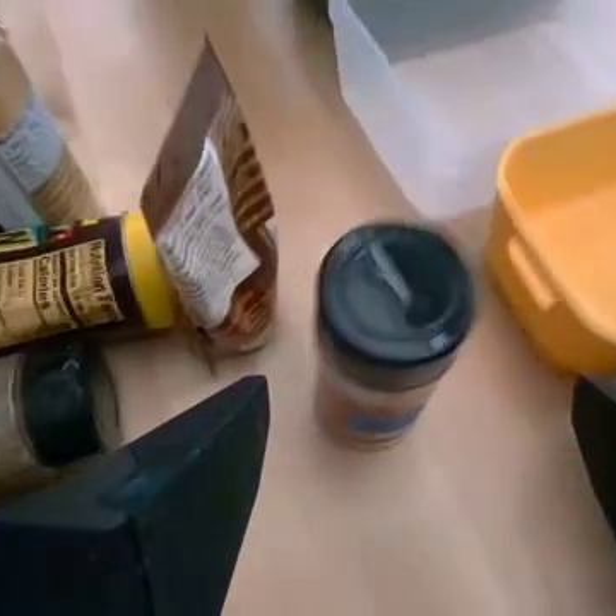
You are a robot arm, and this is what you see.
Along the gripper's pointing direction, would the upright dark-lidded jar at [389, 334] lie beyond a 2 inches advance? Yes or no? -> No.
